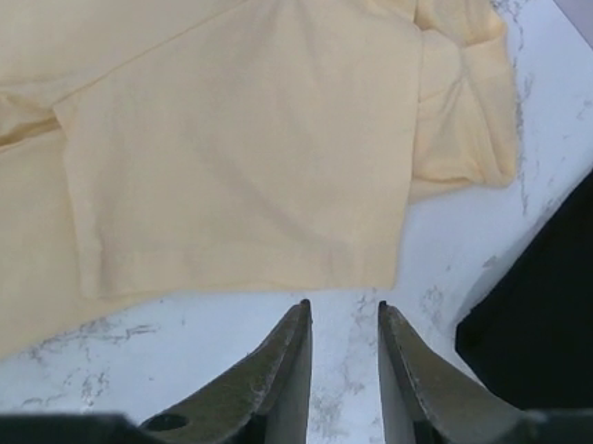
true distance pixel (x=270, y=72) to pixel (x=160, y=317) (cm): 15.9
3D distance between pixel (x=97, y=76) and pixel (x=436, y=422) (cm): 28.0
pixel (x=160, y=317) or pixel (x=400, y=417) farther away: pixel (x=160, y=317)
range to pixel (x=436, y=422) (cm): 6.9
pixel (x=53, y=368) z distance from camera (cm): 30.4
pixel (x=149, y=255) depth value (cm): 31.2
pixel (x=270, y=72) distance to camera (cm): 33.0
